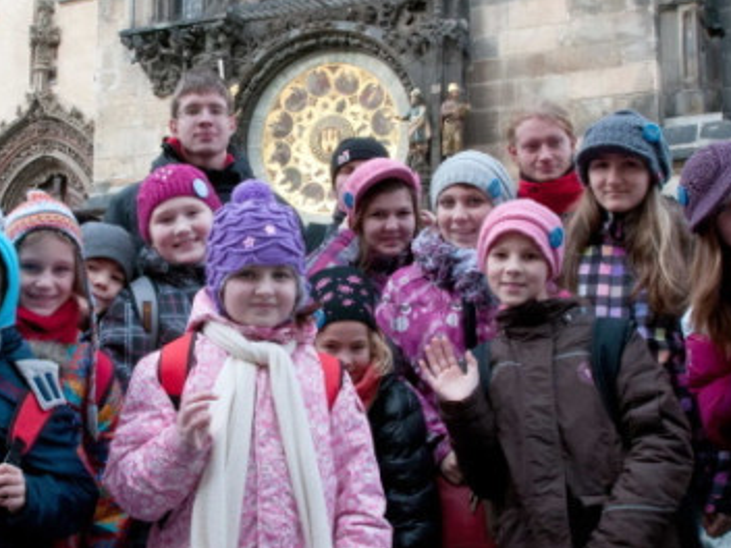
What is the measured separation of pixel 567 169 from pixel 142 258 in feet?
5.08

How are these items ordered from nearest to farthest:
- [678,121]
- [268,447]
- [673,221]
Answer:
[268,447] → [673,221] → [678,121]

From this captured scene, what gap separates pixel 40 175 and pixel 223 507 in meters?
13.0

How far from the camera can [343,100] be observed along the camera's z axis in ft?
34.4

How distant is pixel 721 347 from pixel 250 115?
8177mm

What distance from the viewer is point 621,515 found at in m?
2.67

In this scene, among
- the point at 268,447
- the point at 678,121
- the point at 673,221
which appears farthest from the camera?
the point at 678,121

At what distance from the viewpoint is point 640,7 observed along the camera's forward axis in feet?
31.6

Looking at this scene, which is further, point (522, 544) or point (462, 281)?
point (462, 281)

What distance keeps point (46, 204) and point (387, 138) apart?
23.6ft

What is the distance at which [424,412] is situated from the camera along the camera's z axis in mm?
3217

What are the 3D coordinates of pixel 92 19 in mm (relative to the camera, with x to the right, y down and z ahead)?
(-3516, -3289, 14205)

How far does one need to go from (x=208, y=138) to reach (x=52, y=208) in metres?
1.01

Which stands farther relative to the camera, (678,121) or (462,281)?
(678,121)

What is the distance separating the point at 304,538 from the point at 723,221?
4.84ft

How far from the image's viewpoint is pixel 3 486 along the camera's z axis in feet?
8.01

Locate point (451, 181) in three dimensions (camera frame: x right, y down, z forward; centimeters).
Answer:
(27, -29, 361)

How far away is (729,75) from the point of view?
1084cm

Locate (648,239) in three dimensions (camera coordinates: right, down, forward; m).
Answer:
(0.78, -0.10, 3.28)

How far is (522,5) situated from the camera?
1008cm

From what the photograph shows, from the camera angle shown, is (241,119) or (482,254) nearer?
(482,254)

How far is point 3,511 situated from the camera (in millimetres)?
2483

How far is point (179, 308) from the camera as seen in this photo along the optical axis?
3412mm
